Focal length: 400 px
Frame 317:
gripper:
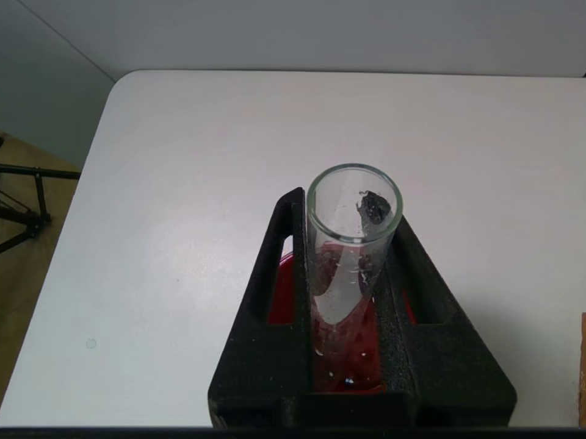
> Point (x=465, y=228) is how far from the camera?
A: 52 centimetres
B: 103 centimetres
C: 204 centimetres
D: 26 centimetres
D
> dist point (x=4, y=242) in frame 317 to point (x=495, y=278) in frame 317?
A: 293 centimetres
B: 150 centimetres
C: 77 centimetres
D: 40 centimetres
B
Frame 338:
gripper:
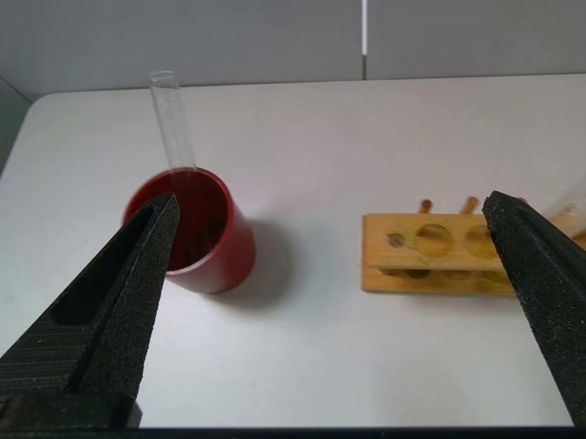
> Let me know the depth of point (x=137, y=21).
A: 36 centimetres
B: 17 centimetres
A
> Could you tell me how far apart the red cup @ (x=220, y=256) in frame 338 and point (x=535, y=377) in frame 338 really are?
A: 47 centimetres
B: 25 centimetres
B
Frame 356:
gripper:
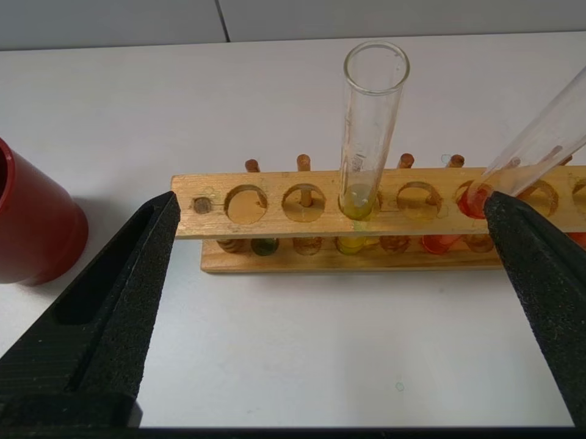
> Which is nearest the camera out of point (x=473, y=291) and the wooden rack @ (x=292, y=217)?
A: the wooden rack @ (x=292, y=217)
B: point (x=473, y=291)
A
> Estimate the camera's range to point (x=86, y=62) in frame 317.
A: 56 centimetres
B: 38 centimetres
B
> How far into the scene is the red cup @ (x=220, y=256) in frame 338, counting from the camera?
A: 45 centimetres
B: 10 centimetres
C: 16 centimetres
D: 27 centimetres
D
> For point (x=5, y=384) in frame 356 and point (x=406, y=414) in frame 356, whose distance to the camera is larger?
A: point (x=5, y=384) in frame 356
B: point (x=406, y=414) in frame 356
B
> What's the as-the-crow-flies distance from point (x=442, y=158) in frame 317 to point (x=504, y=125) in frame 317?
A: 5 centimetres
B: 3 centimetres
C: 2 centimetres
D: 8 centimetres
A
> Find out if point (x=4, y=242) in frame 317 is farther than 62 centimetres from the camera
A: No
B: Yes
B
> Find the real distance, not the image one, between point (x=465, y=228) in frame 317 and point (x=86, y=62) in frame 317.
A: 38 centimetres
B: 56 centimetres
A
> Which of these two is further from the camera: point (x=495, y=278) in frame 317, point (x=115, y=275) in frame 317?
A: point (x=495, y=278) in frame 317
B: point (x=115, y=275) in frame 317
B
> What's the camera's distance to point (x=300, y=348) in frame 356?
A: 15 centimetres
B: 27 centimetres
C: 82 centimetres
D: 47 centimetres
B
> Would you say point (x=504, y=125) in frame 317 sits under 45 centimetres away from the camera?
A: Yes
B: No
A
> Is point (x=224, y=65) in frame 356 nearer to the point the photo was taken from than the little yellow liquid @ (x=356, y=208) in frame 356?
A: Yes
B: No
B
